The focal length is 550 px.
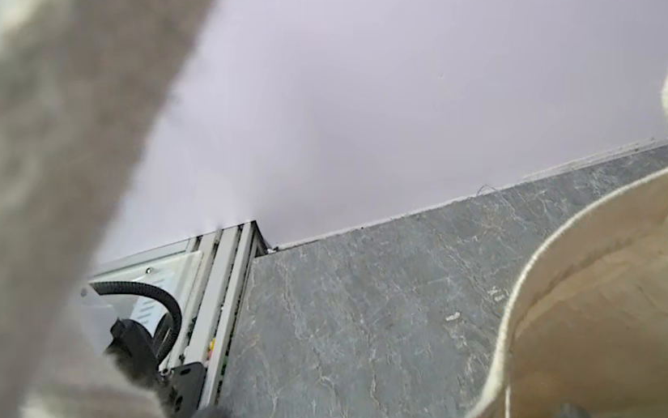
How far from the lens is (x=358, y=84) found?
2.140 feet

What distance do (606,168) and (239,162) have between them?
452 mm

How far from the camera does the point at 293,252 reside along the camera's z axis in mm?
692

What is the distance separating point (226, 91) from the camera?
0.659 meters

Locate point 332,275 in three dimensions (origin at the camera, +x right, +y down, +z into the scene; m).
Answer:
(0.002, 0.065, 0.636)

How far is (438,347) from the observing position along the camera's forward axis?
20.15 inches

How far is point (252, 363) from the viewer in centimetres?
57.7

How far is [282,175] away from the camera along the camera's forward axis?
28.40 inches

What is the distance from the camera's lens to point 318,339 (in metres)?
0.569

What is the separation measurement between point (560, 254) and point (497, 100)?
539mm

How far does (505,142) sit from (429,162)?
0.338 feet

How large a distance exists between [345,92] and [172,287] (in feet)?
0.996

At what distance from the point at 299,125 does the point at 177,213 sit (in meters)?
0.207

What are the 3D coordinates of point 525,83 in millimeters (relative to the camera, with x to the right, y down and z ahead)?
(242, -149, 651)

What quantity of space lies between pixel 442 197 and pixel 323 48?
25.5 cm

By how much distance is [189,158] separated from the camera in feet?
2.338

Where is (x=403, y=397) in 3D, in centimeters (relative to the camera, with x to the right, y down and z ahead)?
(6.3, 14.6, 48.6)

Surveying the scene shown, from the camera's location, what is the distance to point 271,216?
0.757m
